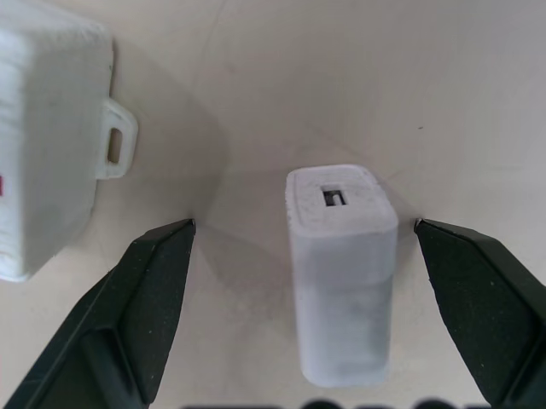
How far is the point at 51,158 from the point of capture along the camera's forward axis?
66 mm

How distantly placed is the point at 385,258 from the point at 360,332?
0.83 inches

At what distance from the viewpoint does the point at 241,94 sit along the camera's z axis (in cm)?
8.5

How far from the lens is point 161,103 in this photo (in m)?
0.09

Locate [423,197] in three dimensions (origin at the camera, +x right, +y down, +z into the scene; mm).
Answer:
(44, -3, 98)

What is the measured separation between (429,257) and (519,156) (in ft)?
0.12

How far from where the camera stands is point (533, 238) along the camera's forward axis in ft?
0.34

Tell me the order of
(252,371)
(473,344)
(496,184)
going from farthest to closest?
(252,371)
(496,184)
(473,344)

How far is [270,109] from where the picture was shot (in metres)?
0.09

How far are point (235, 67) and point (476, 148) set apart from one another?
6.8cm

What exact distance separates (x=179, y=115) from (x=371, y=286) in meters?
0.06

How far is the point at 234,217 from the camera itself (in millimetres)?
100

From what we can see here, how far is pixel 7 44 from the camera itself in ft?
0.17

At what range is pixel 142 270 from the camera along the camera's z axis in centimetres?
6.8

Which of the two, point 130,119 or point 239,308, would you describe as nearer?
point 130,119

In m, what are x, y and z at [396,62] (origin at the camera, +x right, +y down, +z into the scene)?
(0.030, -0.035, 0.082)

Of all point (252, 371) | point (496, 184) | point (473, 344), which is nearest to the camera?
point (473, 344)

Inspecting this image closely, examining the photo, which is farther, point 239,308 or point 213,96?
point 239,308

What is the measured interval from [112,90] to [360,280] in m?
0.08

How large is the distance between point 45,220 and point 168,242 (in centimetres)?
2.6

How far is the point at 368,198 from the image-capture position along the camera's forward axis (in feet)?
0.26

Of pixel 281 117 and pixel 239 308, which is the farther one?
pixel 239 308

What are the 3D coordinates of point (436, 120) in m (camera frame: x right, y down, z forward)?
(0.043, -0.023, 0.088)
